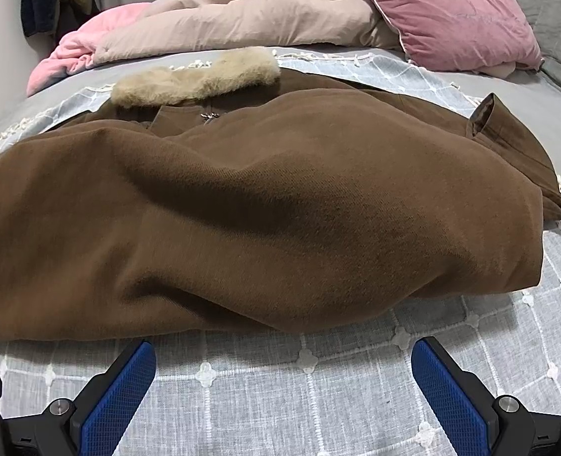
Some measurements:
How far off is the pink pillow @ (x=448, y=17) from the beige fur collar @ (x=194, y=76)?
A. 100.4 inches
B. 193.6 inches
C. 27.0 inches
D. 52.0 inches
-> C. 27.0 inches
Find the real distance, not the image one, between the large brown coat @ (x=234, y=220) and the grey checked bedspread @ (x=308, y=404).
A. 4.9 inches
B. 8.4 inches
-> A. 4.9 inches
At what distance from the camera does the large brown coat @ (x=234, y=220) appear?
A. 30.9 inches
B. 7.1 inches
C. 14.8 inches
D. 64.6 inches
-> B. 7.1 inches
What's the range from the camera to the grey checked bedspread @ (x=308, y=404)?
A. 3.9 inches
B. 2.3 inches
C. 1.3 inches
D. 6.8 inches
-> D. 6.8 inches
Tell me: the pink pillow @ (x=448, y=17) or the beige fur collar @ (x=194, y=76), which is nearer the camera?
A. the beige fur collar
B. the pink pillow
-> A. the beige fur collar
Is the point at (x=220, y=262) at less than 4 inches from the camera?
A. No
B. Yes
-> A. No
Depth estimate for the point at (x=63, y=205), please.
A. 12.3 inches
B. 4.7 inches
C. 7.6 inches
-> C. 7.6 inches
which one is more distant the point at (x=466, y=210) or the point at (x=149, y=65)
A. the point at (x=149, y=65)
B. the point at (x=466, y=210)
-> A. the point at (x=149, y=65)
